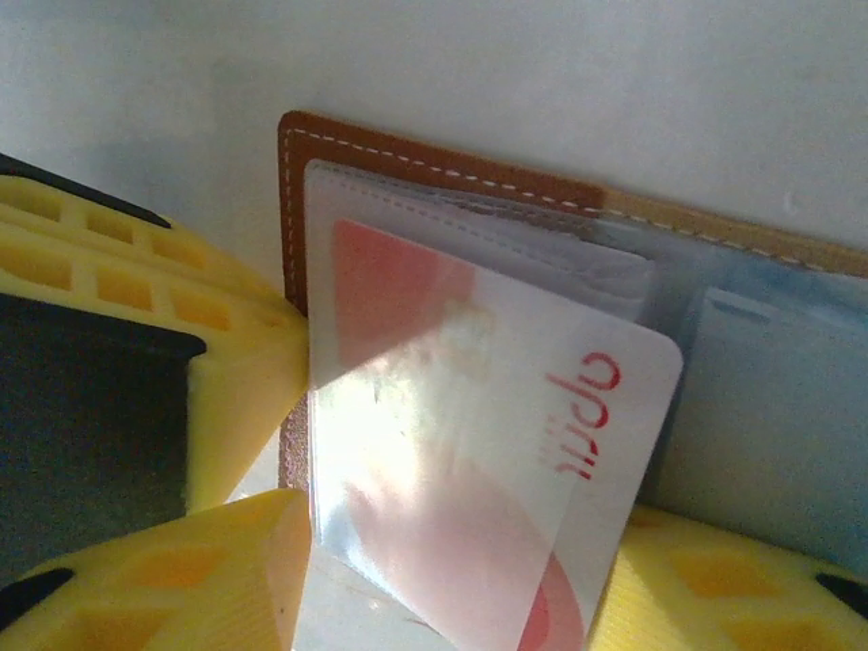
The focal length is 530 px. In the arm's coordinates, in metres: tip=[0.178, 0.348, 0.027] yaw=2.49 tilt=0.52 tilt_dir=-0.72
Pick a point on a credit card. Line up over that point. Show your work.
Credit card: pixel (467, 434)
Going straight down, the gripper lands at: (447, 505)
Gap right in the picture ≈ 0.003 m
Gap up in the picture ≈ 0.017 m
Picture right, in the arm's axes = (cos(yaw), sin(yaw)) = (cos(2.49), sin(2.49)) = (-0.795, 0.606)
Picture up, in the arm's axes = (-sin(yaw), cos(yaw)) = (-0.606, -0.795)
Move = gap right × picture right + gap up × picture up = 0.003 × (-0.795, 0.606) + 0.017 × (-0.606, -0.795) = (-0.013, -0.012) m
Target = tip + move = (0.178, 0.348) + (-0.013, -0.012) = (0.165, 0.336) m
Length of the move = √((-0.013)² + (-0.012)²) = 0.018 m
Lined up before moving (within 0.02 m)? 0.018 < 0.02, so yes
